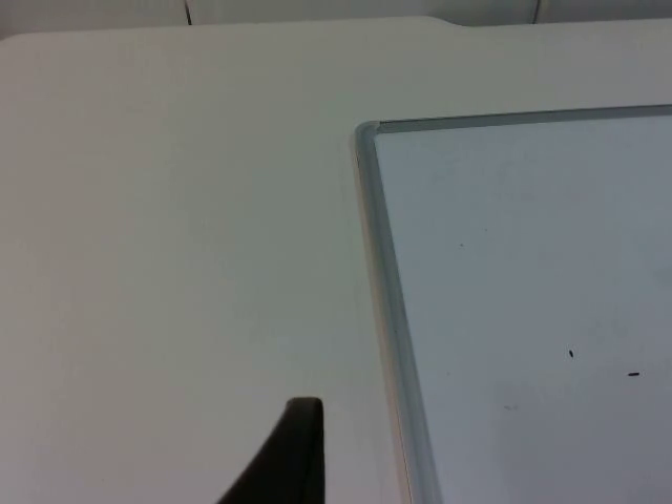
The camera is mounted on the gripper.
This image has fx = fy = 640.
1. how far the surface at (612,105) from the surface at (28,181)
In cm, please. Roughly is fine.
54 cm
2. how far the surface at (47,131) from the surface at (462,25)
In cm, please. Roughly is fine.
48 cm
3. how far the surface at (474,393) from the surface at (449,455)
In cm, please. Roughly is fine.
5 cm
4. camera to the surface at (47,131) distance pls
In cm, please. Roughly is fine.
59 cm
5. Let me know the depth of the surface at (180,203). In cm, please. Roughly is fine.
53 cm
6. Tell me the distance from the viewpoint to the surface at (474,393). In cm, please. Roughly is fine.
42 cm
7. Distance of the surface at (612,105) from the lens in cm? Roughly is fine.
64 cm
8. Quick one: the surface at (449,455) nearer the lens than the surface at (462,25)? Return a boolean.
True
